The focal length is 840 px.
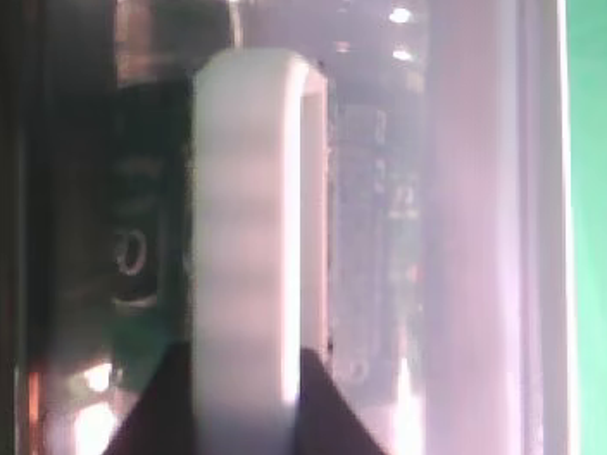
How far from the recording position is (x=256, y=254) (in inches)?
3.71

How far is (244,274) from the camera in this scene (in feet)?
0.310

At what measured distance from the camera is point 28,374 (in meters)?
0.268

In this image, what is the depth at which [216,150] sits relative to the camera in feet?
0.310

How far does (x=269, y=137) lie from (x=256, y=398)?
0.029 metres

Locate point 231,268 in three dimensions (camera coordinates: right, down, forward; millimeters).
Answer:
(-8, 4, 94)

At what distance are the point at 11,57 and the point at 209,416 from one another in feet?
0.657

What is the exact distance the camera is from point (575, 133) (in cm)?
47.1

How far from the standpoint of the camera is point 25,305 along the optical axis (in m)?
0.265

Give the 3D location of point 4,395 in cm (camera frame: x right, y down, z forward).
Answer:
(-9.6, 5.4, 27.3)

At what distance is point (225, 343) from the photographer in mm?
95

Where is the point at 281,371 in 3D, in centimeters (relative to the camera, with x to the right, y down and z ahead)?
(-0.2, 1.6, 9.5)

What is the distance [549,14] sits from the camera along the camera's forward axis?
252 millimetres

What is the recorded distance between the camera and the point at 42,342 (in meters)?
0.266

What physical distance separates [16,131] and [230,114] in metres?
0.188
